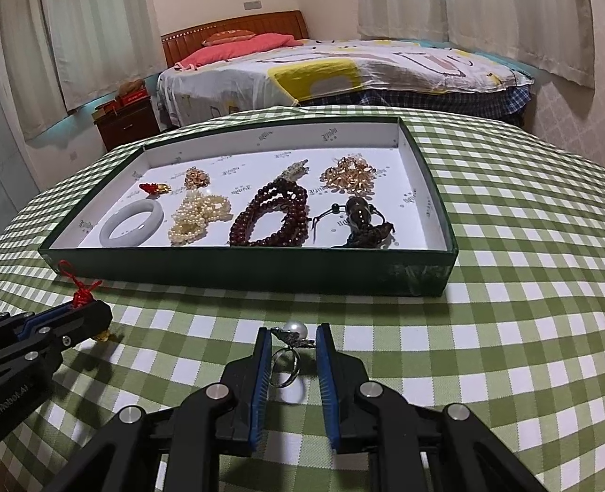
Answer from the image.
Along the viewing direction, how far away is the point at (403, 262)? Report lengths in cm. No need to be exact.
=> 13 cm
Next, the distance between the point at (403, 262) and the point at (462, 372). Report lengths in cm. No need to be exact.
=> 6 cm
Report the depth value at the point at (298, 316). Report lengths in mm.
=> 149 mm
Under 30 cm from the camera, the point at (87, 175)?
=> No
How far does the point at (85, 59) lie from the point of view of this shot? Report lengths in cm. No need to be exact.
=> 139 cm
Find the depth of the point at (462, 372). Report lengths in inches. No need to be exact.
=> 4 in
